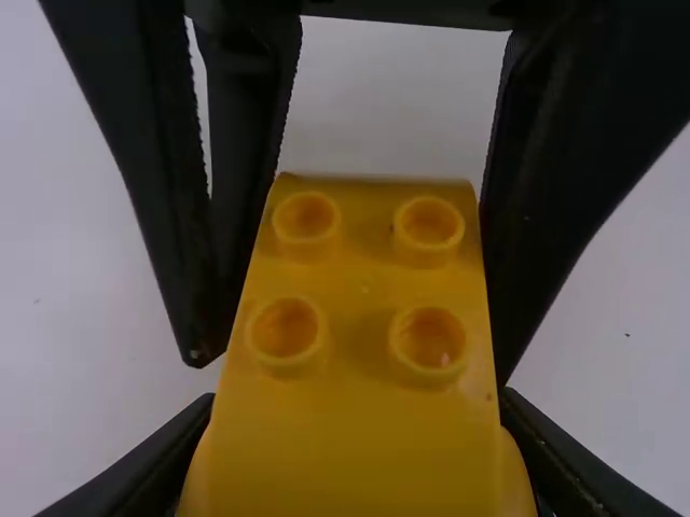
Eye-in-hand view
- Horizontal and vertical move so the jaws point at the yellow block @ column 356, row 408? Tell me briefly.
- Slide 0.0 in to the left and 1.4 in up.
